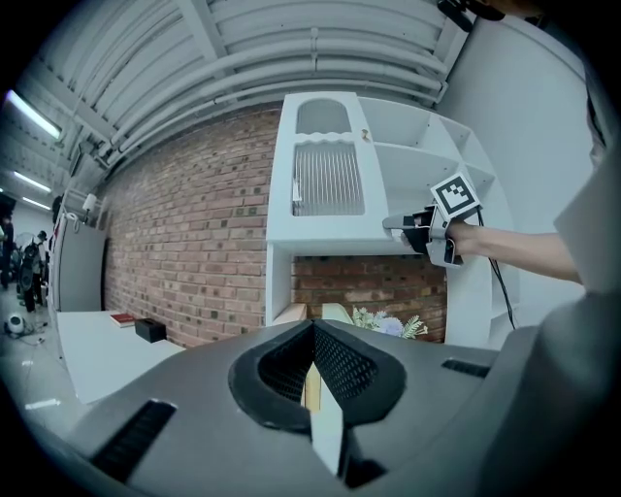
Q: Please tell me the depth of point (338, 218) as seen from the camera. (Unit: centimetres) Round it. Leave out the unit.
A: 34
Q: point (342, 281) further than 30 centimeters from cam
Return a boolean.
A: True
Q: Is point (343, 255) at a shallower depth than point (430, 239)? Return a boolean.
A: False
